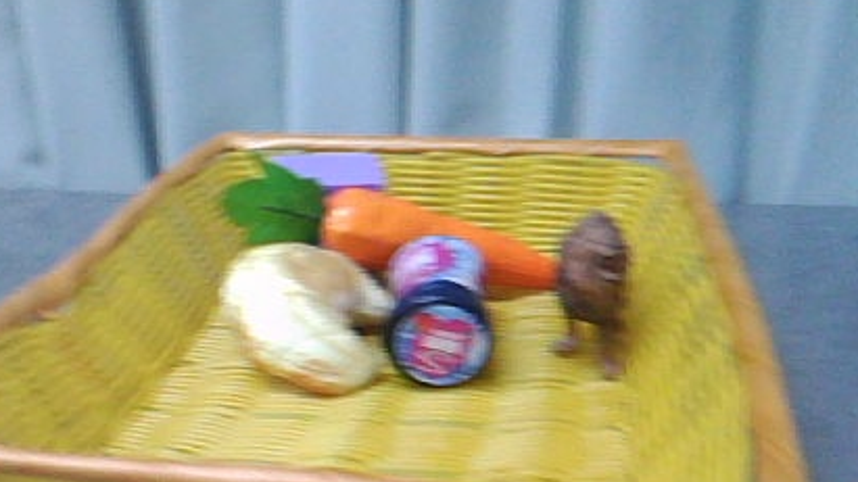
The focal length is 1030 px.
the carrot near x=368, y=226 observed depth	52.1 cm
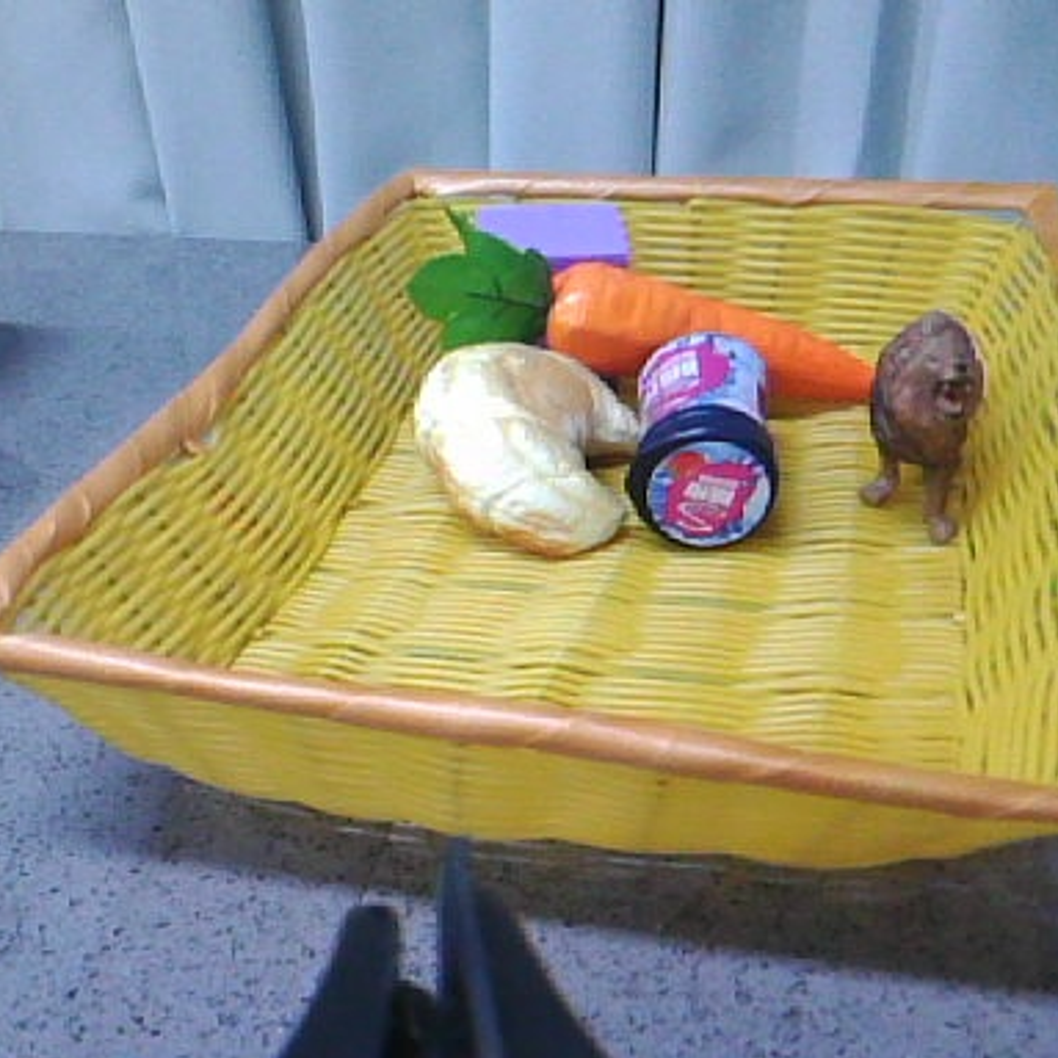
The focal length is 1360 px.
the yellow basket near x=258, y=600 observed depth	44.3 cm
